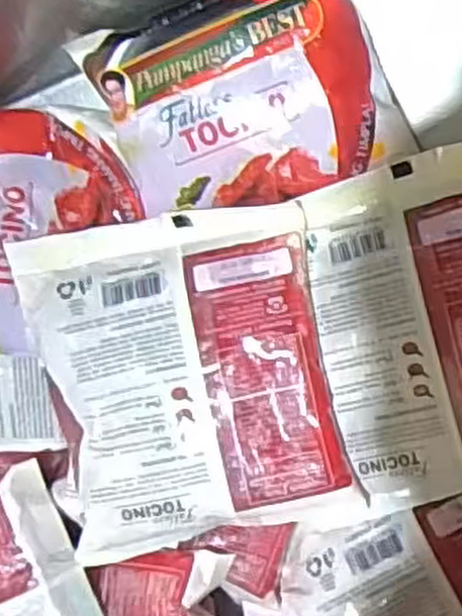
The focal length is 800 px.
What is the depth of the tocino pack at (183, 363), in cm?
39.1
